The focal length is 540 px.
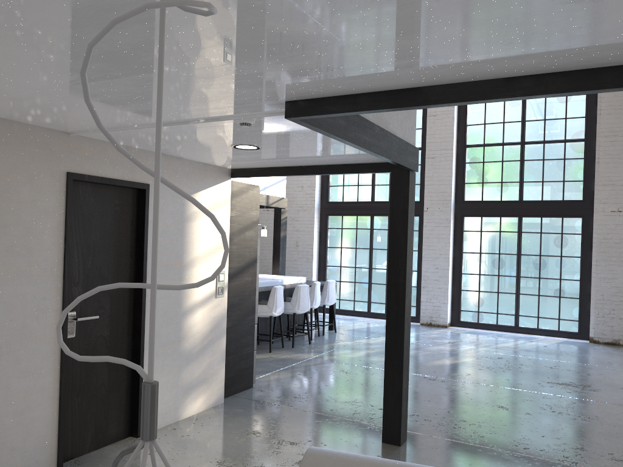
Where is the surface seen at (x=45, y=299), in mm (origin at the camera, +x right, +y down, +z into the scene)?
(-1741, 378, 3538)

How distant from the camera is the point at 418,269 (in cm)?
1113

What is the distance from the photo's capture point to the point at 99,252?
157 inches

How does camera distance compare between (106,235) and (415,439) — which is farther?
(415,439)

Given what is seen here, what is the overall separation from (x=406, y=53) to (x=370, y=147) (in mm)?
1570

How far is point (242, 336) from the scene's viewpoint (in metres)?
5.64

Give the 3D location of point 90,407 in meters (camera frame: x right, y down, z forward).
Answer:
(-1.62, 1.22, 3.95)

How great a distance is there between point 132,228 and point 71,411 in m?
1.40

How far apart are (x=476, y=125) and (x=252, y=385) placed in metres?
7.32

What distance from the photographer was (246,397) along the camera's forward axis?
17.9 ft

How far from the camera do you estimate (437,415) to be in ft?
16.8

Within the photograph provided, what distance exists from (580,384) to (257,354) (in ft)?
13.5

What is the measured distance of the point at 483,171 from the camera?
10598 mm

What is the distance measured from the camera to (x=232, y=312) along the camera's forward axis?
17.9 feet

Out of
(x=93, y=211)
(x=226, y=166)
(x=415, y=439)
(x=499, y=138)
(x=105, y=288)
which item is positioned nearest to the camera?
(x=105, y=288)

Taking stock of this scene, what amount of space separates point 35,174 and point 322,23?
2.53 meters

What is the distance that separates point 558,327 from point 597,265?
136 cm

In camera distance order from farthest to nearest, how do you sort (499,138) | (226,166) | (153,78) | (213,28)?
(499,138) > (226,166) > (153,78) > (213,28)

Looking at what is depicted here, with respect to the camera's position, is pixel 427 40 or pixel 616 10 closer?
pixel 616 10

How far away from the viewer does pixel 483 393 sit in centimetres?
590

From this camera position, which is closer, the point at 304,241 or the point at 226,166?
the point at 226,166

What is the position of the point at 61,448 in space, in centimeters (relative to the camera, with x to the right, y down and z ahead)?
(-169, 140, 366)

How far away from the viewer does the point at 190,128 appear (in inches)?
133
